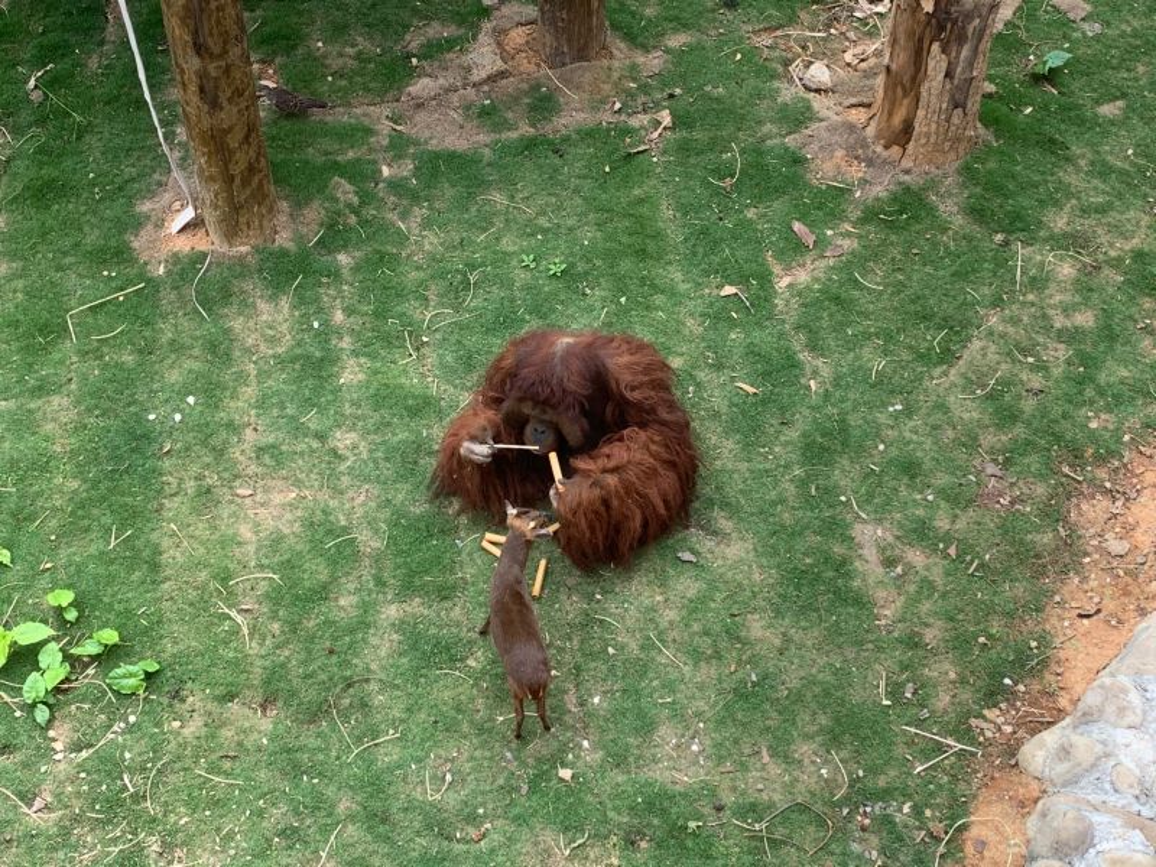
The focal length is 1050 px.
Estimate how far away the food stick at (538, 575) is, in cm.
393.0
